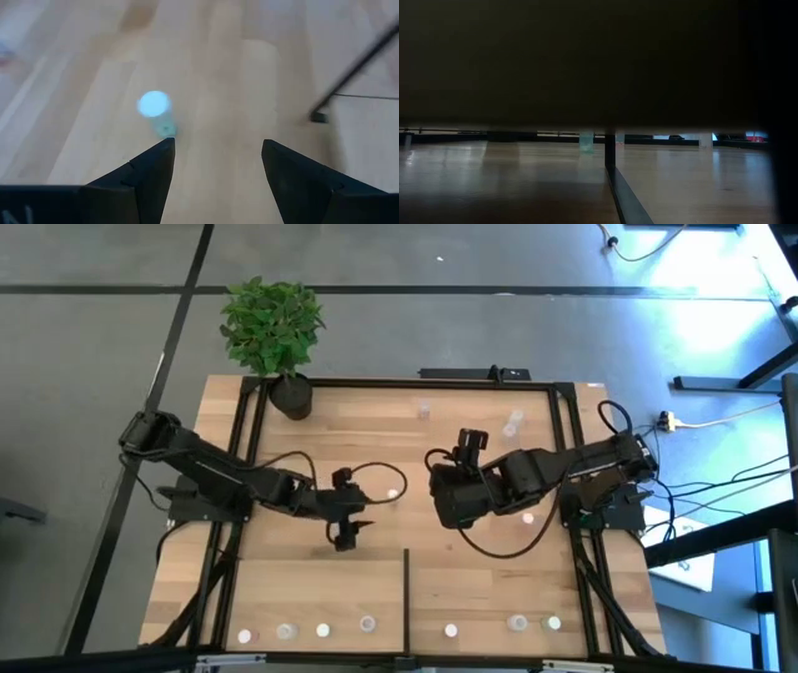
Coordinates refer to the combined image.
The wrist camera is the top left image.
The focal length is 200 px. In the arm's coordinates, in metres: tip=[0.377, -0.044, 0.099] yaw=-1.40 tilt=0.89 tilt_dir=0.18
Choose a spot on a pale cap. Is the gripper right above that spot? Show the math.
Pale cap: at (153, 104)
Going straight down, the gripper lands at: (213, 187)
Error right in the image ≈ -0.052 m
Error up in the image ≈ 0.058 m
Image right, in the arm's axes = (cos(yaw), sin(yaw)) = (cos(-1.40), sin(-1.40)) = (0.170, -0.985)
Image up, in the arm's axes = (-sin(yaw), cos(yaw)) = (0.985, 0.170)
Move = error right · image right + error up · image up = -0.052 · (0.170, -0.985) + 0.058 · (0.985, 0.170) = (0.048, 0.061) m
New position = tip + move = (0.377, -0.044) + (0.048, 0.061) = (0.425, 0.017) m
Length of the move = √(0.048² + 0.061²) = 0.078 m
Lined up (within 0.02 m)? 0.078 ≥ 0.02, so no
